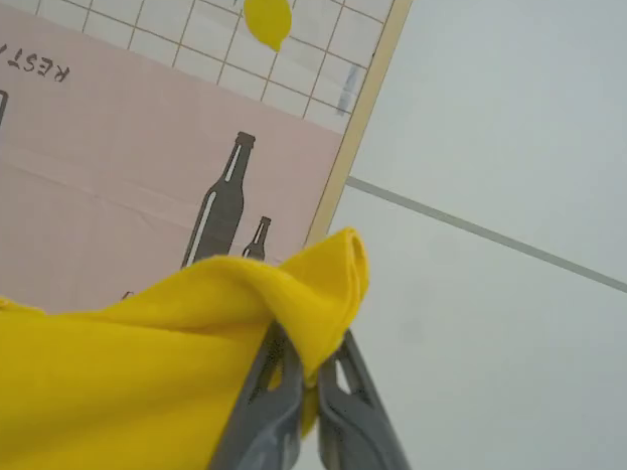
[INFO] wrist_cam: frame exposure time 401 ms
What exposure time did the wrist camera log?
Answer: 401 ms
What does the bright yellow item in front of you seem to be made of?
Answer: It seems to be made of soft fabric.
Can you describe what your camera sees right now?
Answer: A bright yellow piece of cloth fills the lower left, with dark gripper fingers at its edge near the bottom. Behind it is a pale pink panel printed with dark bottle shapes, next to a white area with a grid of brownish lines and a yellow shape. The right side is a plain, pale surface crossed by a grey line.
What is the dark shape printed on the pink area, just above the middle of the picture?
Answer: It is a picture of a bottle.
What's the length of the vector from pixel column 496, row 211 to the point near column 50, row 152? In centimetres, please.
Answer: 61.9 cm
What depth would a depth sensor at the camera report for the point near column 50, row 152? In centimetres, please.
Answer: 54.5 cm
